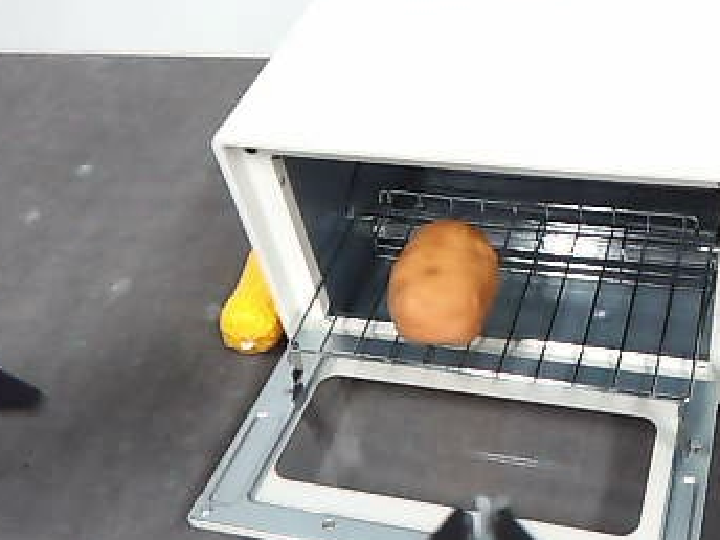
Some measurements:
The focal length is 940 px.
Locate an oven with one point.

x=639, y=80

